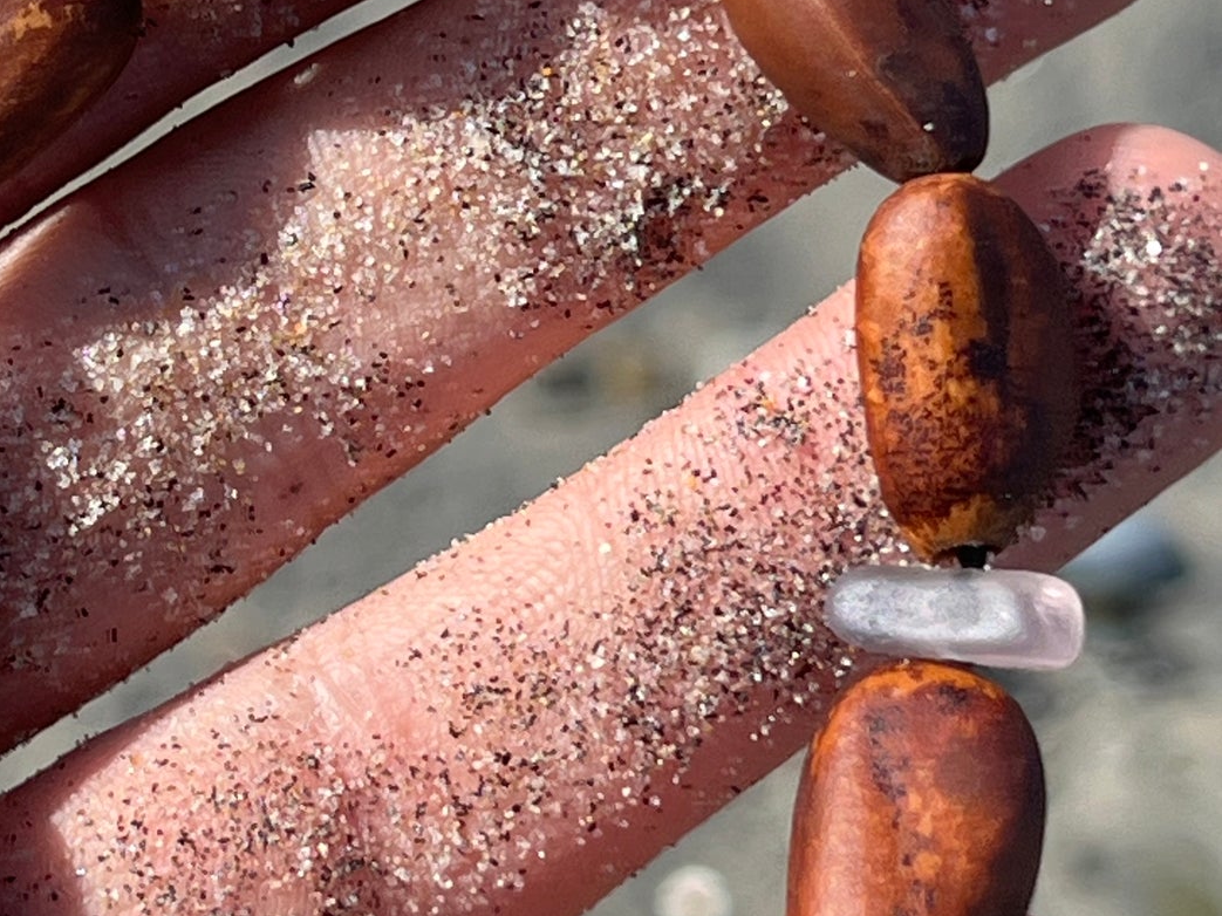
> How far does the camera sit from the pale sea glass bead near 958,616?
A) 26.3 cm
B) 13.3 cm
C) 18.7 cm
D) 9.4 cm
C
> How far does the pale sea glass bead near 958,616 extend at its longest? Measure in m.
0.016 m
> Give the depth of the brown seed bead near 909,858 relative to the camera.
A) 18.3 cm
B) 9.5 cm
A
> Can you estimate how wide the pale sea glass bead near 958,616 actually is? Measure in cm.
0.6 cm
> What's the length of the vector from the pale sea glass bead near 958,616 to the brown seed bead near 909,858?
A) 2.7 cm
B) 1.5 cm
B
